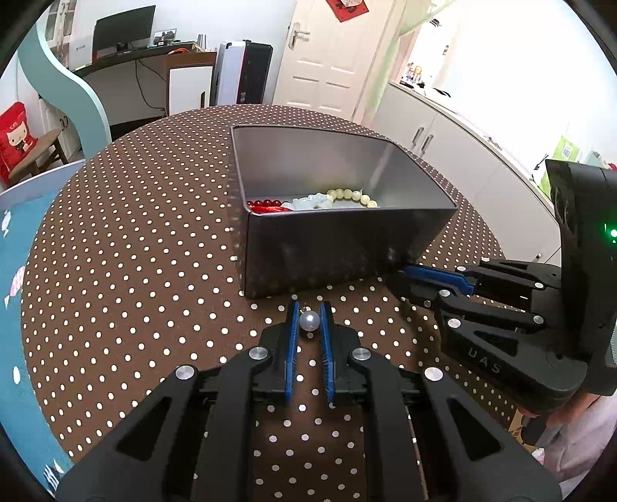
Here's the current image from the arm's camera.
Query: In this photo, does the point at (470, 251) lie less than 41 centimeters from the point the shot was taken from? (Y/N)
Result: Y
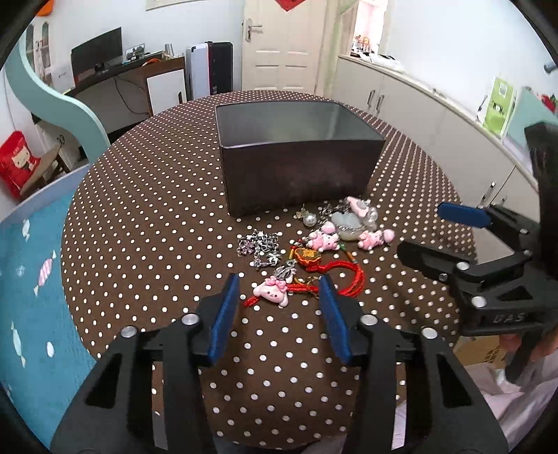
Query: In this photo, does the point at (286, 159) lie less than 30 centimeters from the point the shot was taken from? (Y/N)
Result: Y
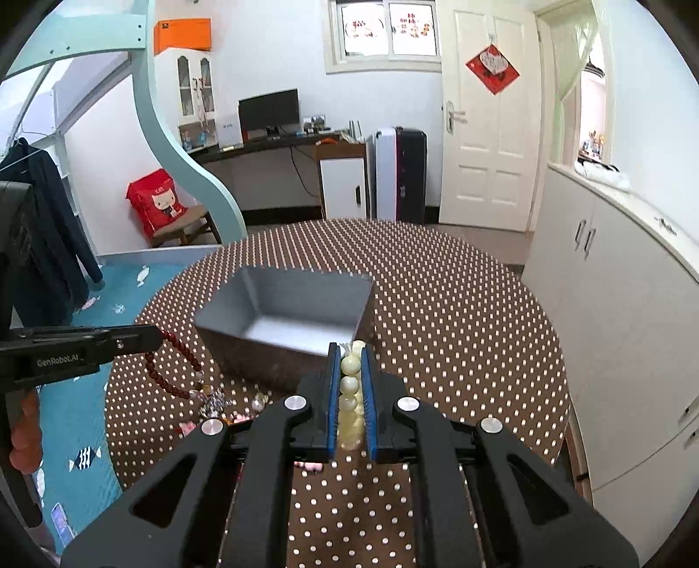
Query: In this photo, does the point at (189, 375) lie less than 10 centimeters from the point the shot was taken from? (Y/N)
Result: N
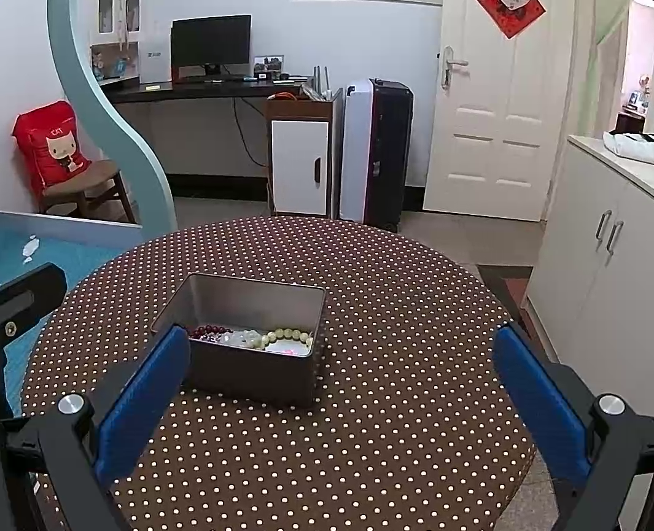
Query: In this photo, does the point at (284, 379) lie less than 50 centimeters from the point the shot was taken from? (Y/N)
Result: Y
